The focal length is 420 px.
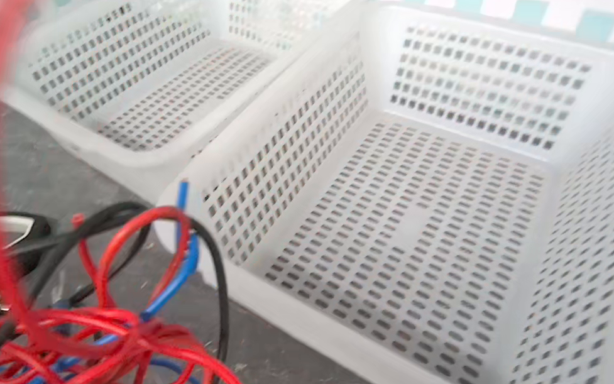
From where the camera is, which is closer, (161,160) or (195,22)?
(161,160)

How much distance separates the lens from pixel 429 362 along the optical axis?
297 millimetres

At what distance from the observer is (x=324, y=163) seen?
0.420 meters

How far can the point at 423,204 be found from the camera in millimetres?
400

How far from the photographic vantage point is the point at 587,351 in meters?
0.222

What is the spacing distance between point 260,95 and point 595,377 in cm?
27.4

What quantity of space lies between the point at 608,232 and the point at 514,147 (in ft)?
0.602

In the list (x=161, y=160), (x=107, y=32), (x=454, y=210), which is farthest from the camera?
(x=107, y=32)

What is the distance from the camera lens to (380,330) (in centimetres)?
31.2

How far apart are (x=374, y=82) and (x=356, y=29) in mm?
66

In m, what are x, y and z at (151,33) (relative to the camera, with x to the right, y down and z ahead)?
(-0.199, -0.186, 0.530)

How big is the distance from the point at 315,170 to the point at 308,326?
0.219 meters

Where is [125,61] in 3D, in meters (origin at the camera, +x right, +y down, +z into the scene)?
(-0.224, -0.148, 0.507)

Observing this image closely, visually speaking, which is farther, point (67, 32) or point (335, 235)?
point (67, 32)

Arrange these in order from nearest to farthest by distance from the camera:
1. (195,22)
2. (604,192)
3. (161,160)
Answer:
1. (161,160)
2. (604,192)
3. (195,22)

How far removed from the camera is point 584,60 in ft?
1.300

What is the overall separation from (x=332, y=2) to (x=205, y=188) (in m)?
0.319

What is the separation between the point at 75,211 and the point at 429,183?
34.7 centimetres

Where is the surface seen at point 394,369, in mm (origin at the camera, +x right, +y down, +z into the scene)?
(38, 75, 191)

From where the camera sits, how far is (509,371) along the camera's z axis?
11.21 inches

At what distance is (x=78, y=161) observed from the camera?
0.452 m

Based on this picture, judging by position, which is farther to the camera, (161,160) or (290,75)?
(290,75)

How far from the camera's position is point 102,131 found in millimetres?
479
